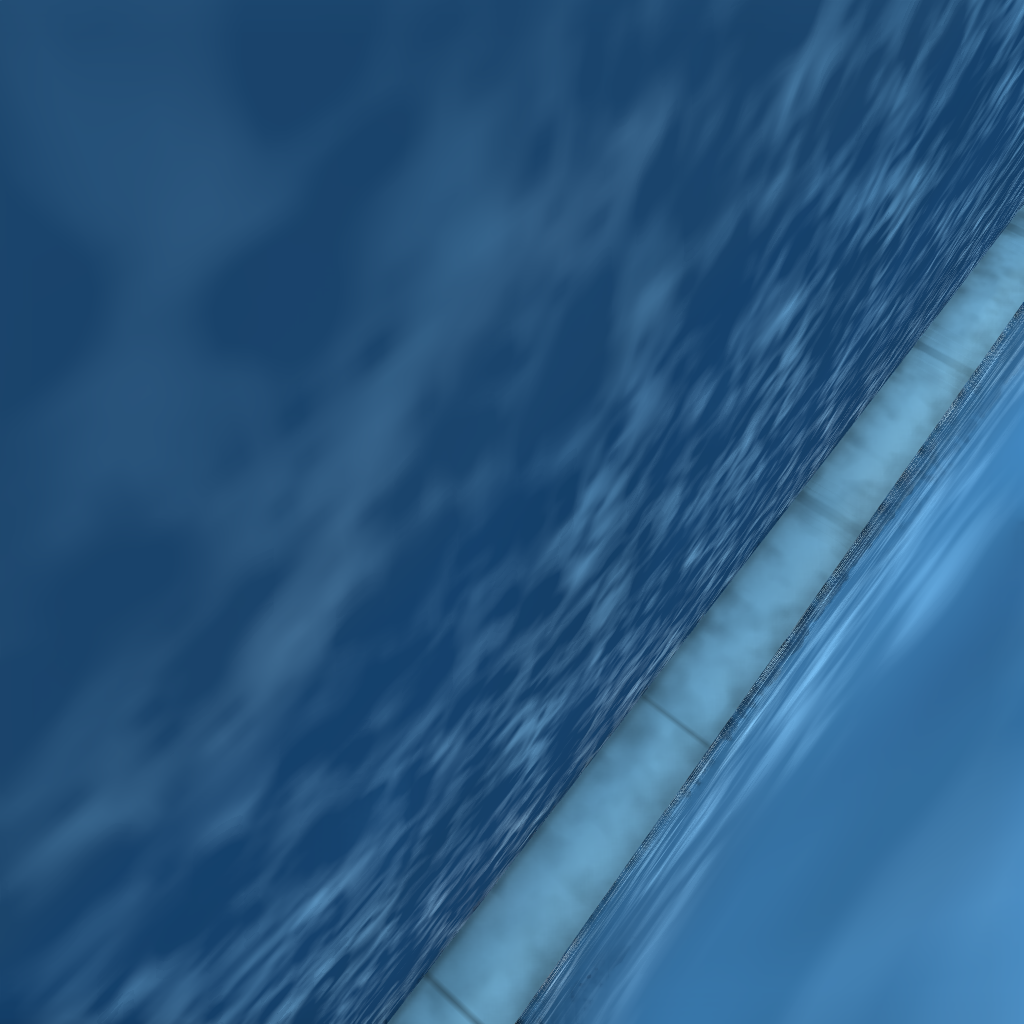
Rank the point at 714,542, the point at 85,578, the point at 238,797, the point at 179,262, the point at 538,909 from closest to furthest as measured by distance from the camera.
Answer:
1. the point at 179,262
2. the point at 85,578
3. the point at 238,797
4. the point at 714,542
5. the point at 538,909

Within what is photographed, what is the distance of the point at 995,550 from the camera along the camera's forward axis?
3.68 inches

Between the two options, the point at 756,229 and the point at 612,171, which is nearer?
the point at 612,171

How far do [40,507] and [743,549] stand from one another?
101.6cm

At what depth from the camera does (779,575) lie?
1218 mm

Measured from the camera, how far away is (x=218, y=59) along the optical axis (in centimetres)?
10.4

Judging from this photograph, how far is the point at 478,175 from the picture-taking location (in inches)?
6.33

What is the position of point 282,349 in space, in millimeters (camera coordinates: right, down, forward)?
(-37, -26, 144)

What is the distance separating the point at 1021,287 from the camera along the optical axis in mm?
1565

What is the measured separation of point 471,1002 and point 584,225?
35.95 inches

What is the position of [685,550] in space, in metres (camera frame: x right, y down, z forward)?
(0.129, 0.029, 0.668)

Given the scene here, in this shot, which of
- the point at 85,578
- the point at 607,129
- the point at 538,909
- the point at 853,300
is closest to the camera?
the point at 85,578

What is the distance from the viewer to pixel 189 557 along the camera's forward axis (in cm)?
15.7

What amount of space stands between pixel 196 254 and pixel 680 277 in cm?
19.8

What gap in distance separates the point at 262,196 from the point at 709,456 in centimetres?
42.4

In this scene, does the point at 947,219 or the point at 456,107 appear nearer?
the point at 456,107

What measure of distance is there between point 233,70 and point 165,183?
0.016 metres

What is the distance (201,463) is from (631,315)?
0.161 meters

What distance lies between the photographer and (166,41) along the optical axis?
9.7cm

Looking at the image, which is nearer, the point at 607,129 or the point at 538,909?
the point at 607,129

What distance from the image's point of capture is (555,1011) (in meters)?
0.307

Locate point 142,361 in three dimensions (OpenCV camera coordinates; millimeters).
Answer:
(-50, -20, 121)

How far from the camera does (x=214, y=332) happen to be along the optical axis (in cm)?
12.9
